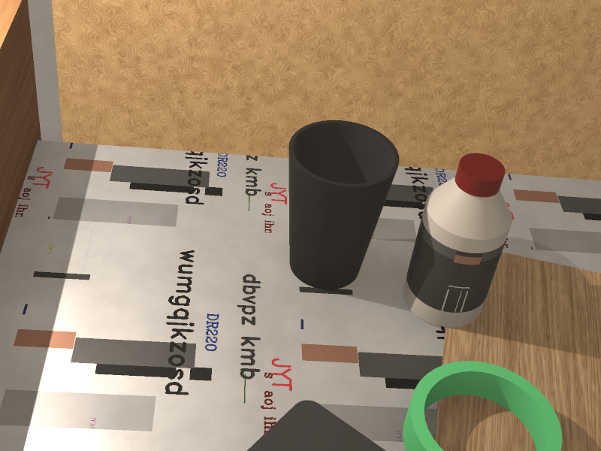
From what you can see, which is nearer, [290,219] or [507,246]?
[290,219]

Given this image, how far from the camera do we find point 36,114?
73.3 centimetres

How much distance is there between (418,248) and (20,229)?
0.961 ft

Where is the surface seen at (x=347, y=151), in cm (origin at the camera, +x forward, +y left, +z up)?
(63.9, -3.4, 5.3)

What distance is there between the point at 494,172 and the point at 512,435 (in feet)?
0.550

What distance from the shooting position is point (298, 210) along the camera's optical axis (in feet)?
1.995

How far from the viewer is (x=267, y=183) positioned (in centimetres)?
73.5

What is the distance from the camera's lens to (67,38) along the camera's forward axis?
0.893 meters

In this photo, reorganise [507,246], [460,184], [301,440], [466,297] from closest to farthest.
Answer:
[301,440]
[460,184]
[466,297]
[507,246]

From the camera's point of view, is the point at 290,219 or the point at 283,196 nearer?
the point at 290,219

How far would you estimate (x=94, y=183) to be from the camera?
27.99 inches

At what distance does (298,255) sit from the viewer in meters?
0.637

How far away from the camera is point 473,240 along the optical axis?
0.577m

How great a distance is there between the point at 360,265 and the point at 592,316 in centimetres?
17.5

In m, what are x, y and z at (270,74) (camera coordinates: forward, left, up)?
(0.927, 0.032, 0.157)

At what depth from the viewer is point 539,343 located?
0.629m

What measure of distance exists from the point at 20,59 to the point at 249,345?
0.906 ft

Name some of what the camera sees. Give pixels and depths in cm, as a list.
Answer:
- bottle [459,244]: 58.1 cm
